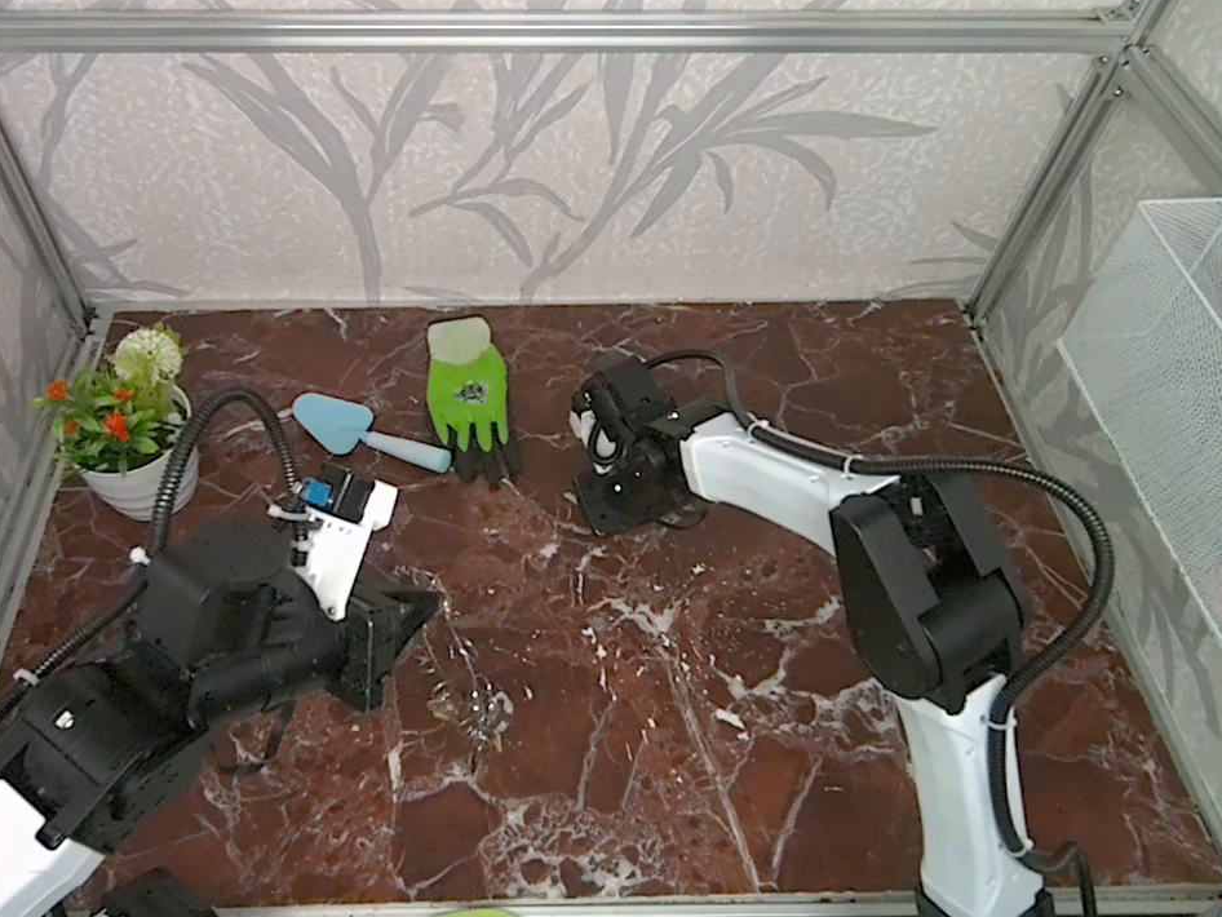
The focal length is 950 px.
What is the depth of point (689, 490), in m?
0.76
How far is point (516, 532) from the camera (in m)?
1.02
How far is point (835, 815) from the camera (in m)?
0.84
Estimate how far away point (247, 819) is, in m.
0.84
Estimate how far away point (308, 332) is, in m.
1.21
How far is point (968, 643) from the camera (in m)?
0.57
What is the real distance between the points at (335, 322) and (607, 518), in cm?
48.1
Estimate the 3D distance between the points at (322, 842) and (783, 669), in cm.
45.9
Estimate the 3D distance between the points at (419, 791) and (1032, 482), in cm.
57.3
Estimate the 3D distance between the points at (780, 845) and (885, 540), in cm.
39.6
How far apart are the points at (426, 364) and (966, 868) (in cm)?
74.8
